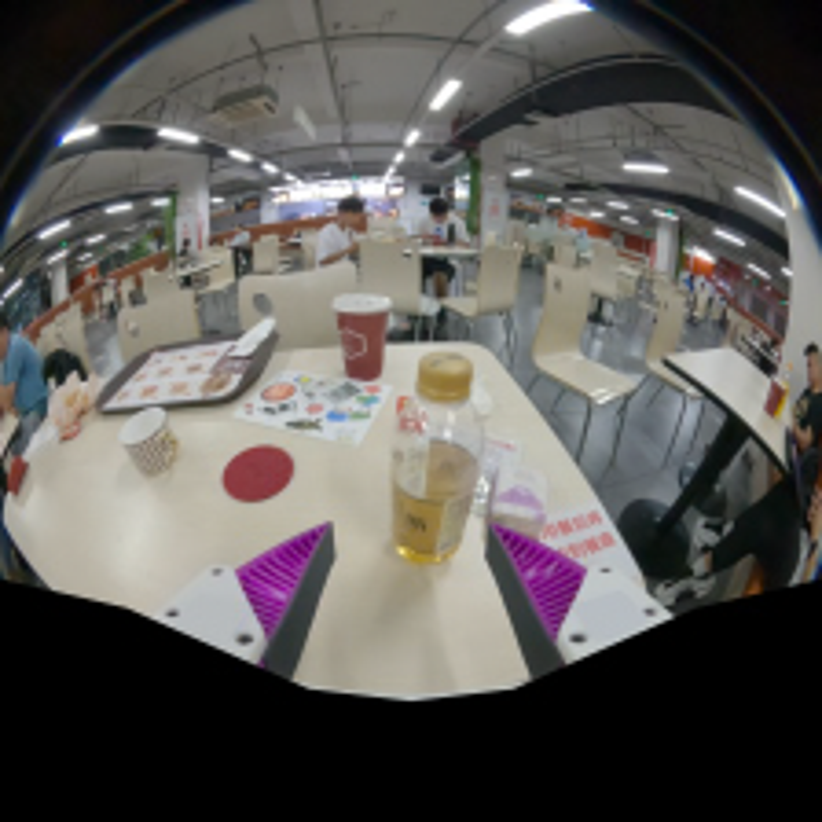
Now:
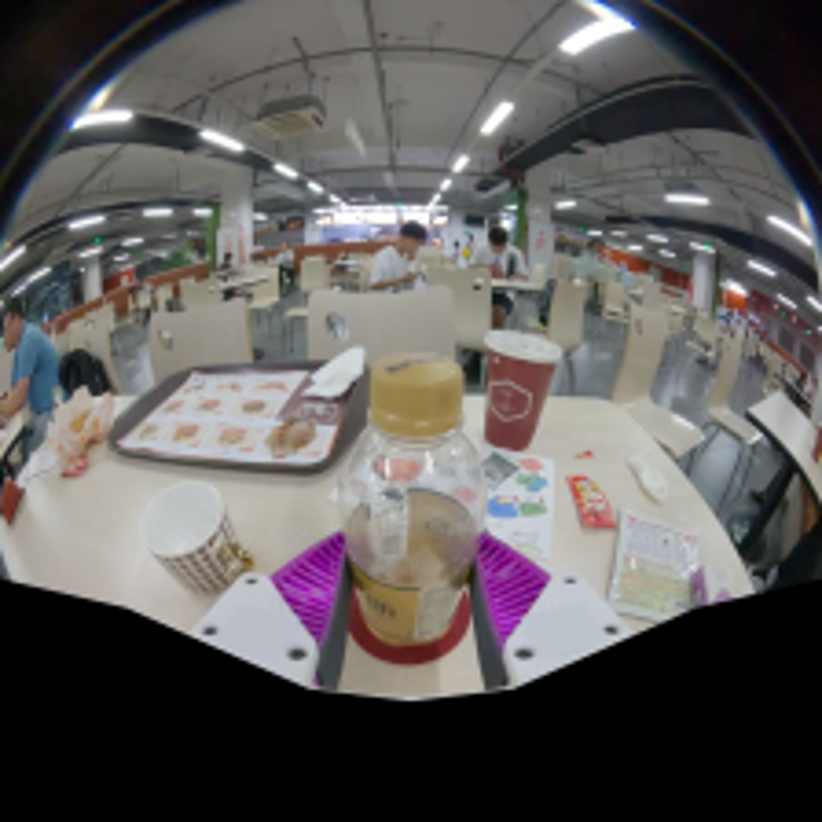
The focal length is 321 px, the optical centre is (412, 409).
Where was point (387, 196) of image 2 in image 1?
[342, 171]
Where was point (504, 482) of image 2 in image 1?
[346, 399]
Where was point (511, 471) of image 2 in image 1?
[355, 393]
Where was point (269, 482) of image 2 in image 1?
[198, 411]
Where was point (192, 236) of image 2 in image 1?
[152, 226]
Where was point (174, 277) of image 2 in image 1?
[135, 269]
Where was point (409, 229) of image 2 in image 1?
[346, 205]
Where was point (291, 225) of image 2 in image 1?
[247, 206]
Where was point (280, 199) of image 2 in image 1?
[236, 182]
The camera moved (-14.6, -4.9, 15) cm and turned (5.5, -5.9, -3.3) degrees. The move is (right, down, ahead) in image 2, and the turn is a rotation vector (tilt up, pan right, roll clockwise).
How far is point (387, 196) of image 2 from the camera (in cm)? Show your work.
In image 1: (342, 171)
Lens distortion: too large to triangulate
Depth by eye ≈ 676.2 cm
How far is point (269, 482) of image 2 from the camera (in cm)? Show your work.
In image 1: (198, 411)
Lens distortion: too large to triangulate
Depth by eye ≈ 31.0 cm
